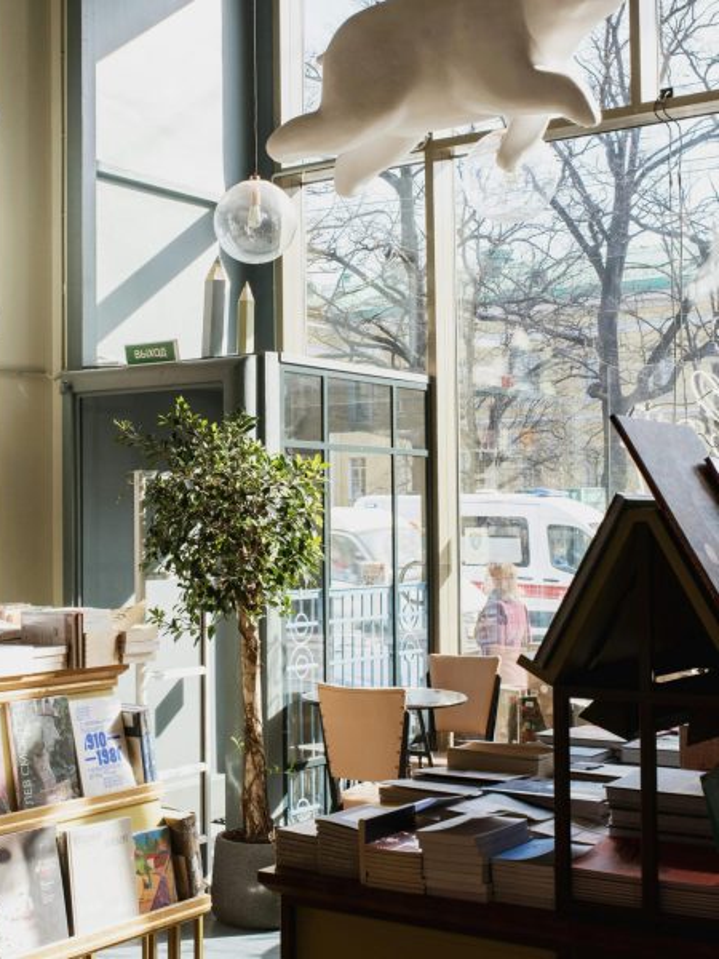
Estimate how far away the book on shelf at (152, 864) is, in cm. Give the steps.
Edge pixels: (148, 829), (159, 909)
True size ≈ 24.6 cm
Size in the image = √((159 − 148)² + (909 − 829)²) = 81 px
Focal length ≈ 1300 px
Distance = focal length × true size ÷ size in the image = 1300 × 24.6 ÷ 81 = 394.8 cm
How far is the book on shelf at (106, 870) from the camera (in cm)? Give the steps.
Edge pixels: (97, 822), (106, 930)
True size ≈ 31.5 cm
Size in the image = √((106 − 97)² + (930 − 822)²) = 108 px
Distance = focal length × true size ÷ size in the image = 1300 × 31.5 ÷ 108 = 379.2 cm
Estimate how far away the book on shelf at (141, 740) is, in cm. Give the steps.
Edge pixels: (134, 705), (144, 783)
True size ≈ 24.1 cm
Size in the image = √((144 − 134)² + (783 − 705)²) = 79 px
Distance = focal length × true size ÷ size in the image = 1300 × 24.1 ÷ 79 = 396.6 cm
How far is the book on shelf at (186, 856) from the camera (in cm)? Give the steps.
Edge pixels: (174, 811), (193, 897)
True size ≈ 27.4 cm
Size in the image = √((193 − 174)² + (897 − 811)²) = 88 px
Distance = focal length × true size ÷ size in the image = 1300 × 27.4 ÷ 88 = 404.8 cm
